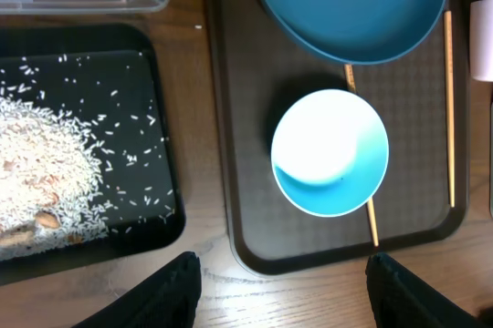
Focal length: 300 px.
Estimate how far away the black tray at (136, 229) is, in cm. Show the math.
Physical size ≈ 21.0 cm
Edges: (79, 25), (87, 264)
Apparent size = √((87 − 79)² + (264 − 25)²) = 239 px
Depth = focal length × physical size / apparent size = 300 × 21.0 / 239 = 26.4 cm
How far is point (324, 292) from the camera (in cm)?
34.6
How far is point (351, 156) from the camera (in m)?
0.328
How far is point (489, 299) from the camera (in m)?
0.420
